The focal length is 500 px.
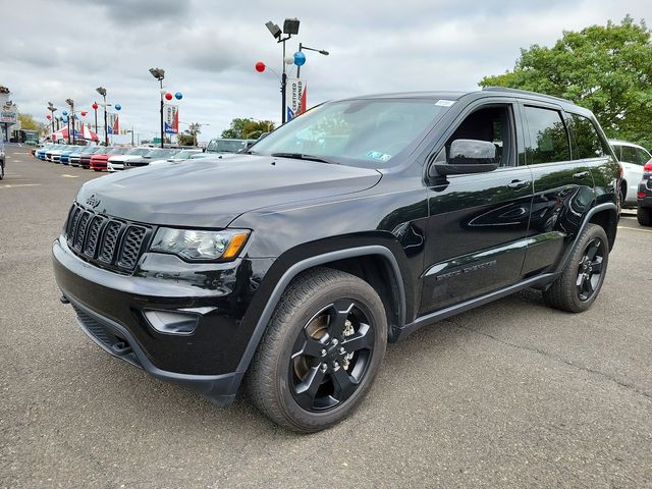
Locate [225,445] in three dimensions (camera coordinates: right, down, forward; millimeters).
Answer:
(-469, 940, 2334)

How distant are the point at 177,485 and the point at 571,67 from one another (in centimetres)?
2765

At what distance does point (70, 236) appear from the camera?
2660 millimetres

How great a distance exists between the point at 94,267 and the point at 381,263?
4.58ft

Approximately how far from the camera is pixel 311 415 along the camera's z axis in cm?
240

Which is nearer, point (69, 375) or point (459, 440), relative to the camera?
point (459, 440)

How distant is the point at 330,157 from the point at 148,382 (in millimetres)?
1698

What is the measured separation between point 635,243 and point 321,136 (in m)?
6.94

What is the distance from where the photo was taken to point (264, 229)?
2.12m

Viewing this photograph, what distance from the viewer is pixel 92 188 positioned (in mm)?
2633

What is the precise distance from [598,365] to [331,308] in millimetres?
2094

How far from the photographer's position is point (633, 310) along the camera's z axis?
14.9 feet

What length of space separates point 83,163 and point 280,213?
1337 inches

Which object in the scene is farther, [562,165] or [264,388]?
[562,165]

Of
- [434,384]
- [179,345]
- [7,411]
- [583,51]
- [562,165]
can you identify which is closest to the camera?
[179,345]

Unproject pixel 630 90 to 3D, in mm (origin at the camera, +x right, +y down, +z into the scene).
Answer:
(13947, -7079, 22906)

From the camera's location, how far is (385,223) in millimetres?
2520

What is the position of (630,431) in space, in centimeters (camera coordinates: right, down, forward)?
(156, 96, 256)

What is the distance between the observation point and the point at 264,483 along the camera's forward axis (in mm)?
2084

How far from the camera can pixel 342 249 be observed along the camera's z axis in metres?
2.37

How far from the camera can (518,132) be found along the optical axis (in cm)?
354

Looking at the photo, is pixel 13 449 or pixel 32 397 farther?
pixel 32 397

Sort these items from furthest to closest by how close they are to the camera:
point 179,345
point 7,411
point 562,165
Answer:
point 562,165, point 7,411, point 179,345
